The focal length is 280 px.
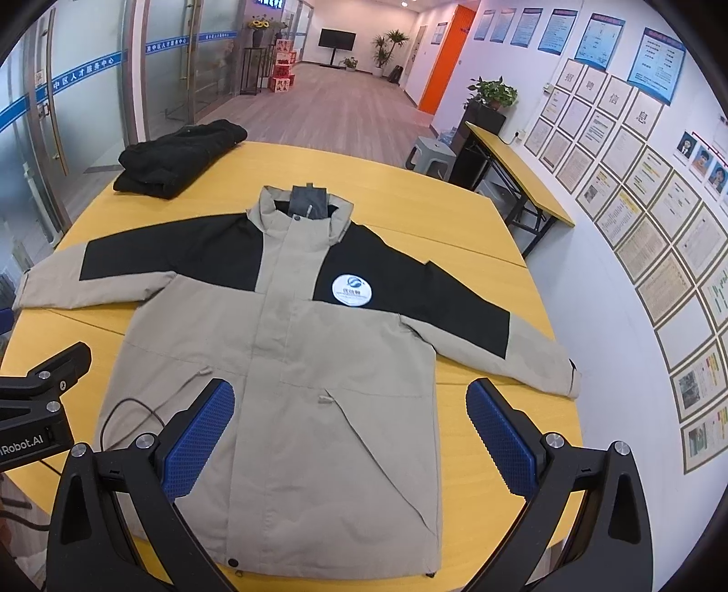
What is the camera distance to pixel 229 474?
32.3 centimetres

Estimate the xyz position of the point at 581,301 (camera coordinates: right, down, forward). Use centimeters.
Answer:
(139.2, -2.5, 124.5)

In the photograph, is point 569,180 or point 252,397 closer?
point 252,397

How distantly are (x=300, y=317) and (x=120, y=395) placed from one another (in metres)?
0.357

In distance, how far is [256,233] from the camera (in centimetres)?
58.1

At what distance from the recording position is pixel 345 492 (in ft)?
1.130

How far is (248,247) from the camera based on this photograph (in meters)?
0.557

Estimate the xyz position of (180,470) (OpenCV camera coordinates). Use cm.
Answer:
(-5.5, 5.4, 6.7)

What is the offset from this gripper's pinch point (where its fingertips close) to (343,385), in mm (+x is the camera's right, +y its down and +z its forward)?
(-10, 93, 314)

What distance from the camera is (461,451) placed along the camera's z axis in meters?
0.416

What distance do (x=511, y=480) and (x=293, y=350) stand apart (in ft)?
1.361

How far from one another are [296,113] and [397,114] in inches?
67.25

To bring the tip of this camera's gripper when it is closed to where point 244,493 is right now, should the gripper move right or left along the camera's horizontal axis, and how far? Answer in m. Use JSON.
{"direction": "left", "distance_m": 0.149}

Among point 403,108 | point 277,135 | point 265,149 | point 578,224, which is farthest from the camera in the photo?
point 403,108

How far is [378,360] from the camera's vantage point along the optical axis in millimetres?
481

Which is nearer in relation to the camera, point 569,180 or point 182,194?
point 182,194

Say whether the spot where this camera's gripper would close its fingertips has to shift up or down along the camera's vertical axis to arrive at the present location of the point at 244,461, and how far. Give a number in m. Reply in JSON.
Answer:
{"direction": "down", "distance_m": 0.188}

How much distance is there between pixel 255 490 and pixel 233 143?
968 millimetres

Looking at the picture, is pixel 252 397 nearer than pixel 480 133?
Yes

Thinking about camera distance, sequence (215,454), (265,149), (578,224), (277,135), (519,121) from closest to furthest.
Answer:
(215,454) → (265,149) → (578,224) → (519,121) → (277,135)

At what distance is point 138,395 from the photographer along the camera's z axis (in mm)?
341

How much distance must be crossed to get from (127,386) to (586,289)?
198.5 centimetres

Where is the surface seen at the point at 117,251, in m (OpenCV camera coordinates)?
(-0.540, -0.126, 0.477)

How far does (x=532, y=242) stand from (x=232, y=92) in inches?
161.91

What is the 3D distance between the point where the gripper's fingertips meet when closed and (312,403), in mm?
313

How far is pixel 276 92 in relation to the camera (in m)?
3.285

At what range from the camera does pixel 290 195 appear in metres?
0.653
